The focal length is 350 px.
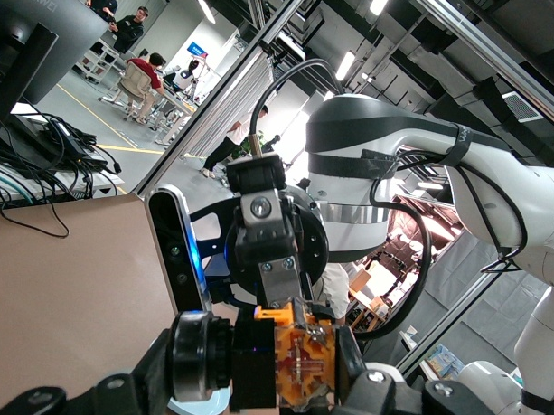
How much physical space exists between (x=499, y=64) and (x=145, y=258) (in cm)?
128.1

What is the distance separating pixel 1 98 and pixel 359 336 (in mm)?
891

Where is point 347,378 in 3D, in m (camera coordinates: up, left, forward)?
(-0.058, -0.024, 0.118)

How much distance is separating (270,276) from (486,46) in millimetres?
1312

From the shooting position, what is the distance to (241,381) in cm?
13.2

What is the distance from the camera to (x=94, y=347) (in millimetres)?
578

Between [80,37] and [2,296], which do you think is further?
[80,37]

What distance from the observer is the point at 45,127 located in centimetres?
104.3

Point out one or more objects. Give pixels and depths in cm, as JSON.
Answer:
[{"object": "switch", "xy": [299, 360], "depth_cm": 13.5}]

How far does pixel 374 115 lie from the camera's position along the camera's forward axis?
0.37 meters

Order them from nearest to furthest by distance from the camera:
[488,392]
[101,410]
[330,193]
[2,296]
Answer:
1. [101,410]
2. [330,193]
3. [2,296]
4. [488,392]

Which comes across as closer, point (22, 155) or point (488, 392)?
point (488, 392)

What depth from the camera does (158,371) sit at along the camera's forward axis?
5.06 inches

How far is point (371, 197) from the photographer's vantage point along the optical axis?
378 mm

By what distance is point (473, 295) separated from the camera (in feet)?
4.53

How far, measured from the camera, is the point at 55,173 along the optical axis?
96.8 cm

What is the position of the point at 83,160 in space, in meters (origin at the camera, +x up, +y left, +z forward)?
(0.146, 0.602, 1.088)

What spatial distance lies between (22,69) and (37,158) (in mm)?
265
